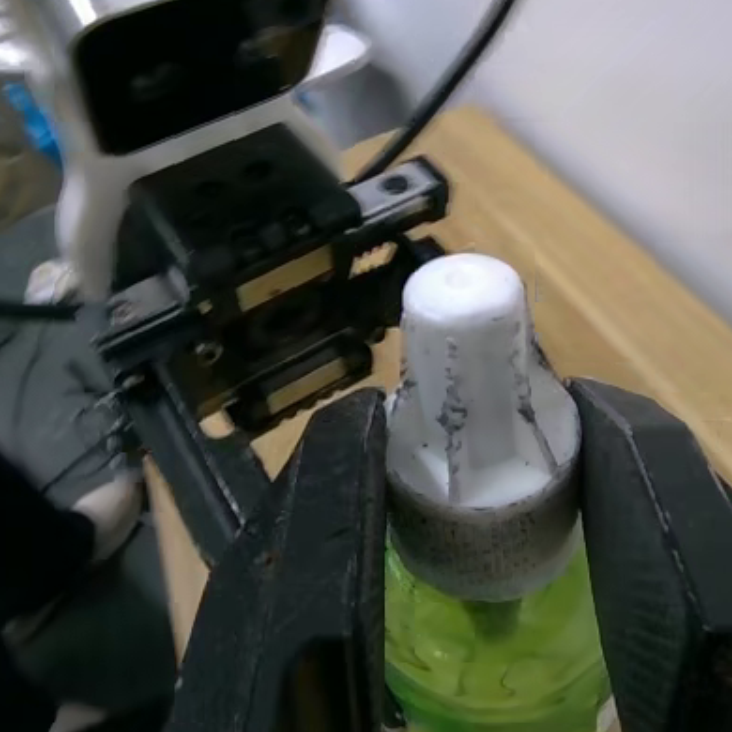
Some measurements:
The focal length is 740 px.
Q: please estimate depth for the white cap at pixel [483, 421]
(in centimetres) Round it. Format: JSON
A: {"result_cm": 8}
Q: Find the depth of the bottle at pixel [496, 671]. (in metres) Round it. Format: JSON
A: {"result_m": 0.10}
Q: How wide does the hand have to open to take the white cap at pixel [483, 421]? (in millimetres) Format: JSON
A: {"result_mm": 23}
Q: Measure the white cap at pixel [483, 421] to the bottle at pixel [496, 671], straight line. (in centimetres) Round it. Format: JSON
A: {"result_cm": 4}
